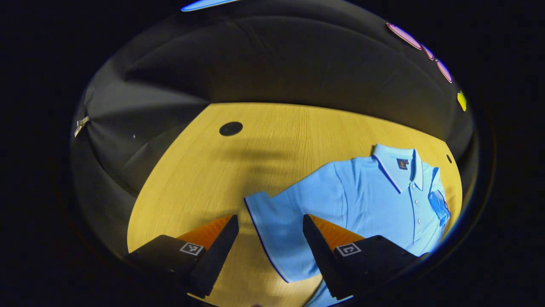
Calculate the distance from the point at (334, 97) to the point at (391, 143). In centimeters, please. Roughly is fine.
The distance is about 20 cm.

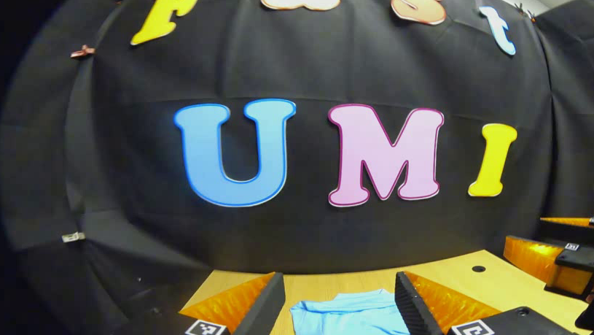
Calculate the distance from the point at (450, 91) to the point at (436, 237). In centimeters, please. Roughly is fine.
The distance is about 57 cm.

